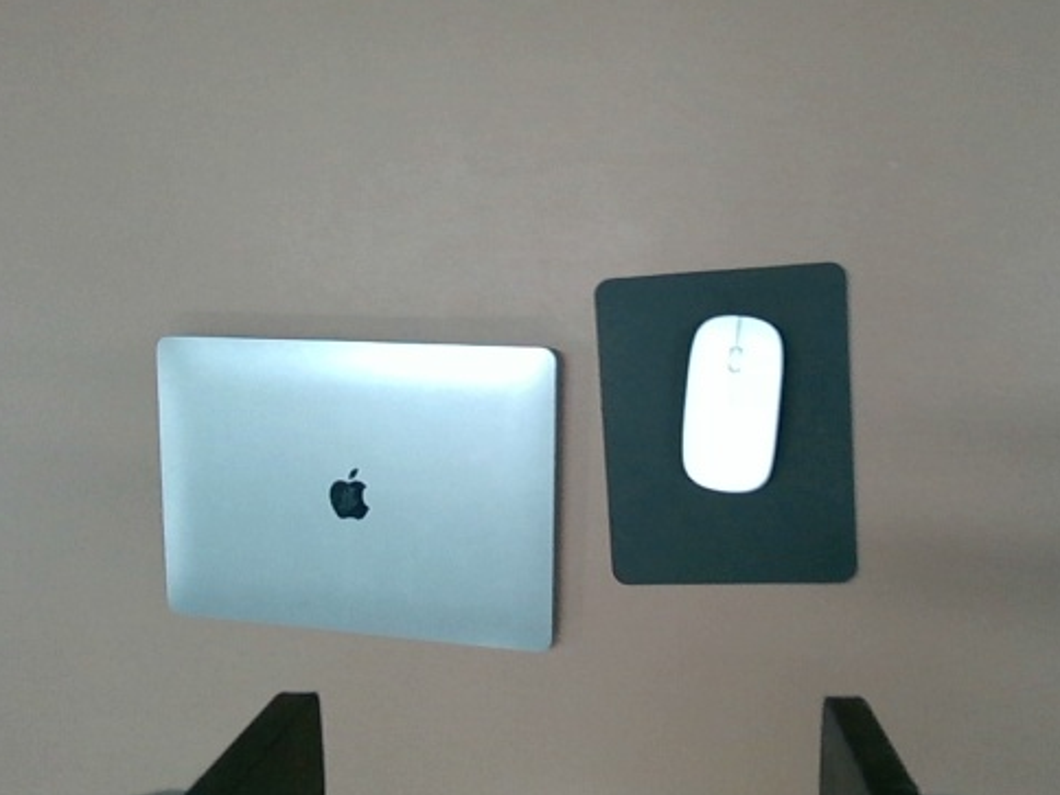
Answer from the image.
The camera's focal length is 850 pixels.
Operator: How wide does the hand have to open to take the white mouse? I need it in m.
Robot: About 0.059 m.
Operator: I want to know how far the white mouse is from the camera. I need it in m.
Robot: About 0.531 m.
Operator: how long the white mouse in real life
I need it in m.
Robot: About 0.115 m.
